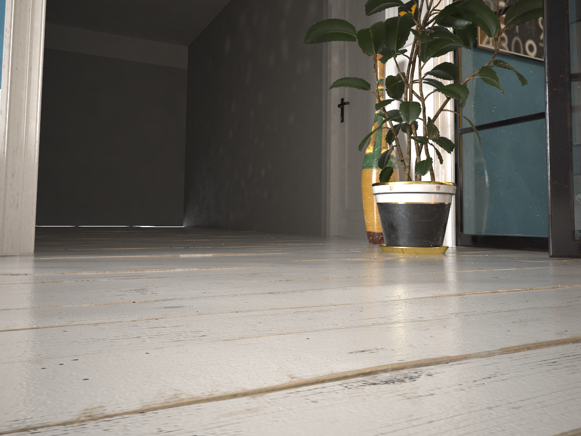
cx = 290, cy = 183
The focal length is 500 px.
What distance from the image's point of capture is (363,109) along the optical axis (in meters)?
4.03

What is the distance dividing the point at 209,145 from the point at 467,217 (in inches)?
195

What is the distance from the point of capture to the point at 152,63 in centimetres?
813

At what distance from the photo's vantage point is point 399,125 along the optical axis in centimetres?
230

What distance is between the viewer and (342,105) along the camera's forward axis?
13.7ft

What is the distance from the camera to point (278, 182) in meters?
5.06

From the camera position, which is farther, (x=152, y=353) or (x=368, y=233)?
(x=368, y=233)

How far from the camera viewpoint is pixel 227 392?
0.39 metres

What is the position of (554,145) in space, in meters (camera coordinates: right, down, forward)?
(0.95, -0.14, 1.81)

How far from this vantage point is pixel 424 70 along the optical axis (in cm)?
287

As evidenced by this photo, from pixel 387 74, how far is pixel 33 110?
6.81 ft

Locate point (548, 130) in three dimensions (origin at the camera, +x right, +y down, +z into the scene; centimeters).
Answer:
(93, -19, 182)

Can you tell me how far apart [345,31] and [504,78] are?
88cm

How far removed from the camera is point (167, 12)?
7.02 m

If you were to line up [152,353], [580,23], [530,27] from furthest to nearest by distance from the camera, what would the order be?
[530,27] > [580,23] > [152,353]

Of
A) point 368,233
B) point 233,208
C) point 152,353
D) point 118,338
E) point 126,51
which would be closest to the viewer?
point 152,353

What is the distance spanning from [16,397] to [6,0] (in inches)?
73.8

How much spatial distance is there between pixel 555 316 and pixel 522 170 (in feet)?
6.28

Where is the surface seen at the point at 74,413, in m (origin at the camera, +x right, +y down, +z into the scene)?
(-0.15, 0.16, 0.35)

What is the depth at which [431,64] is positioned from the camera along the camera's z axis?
282 centimetres

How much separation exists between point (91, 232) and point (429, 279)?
3.80 m

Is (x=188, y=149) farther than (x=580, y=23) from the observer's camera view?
Yes

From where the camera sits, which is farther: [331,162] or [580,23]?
[331,162]
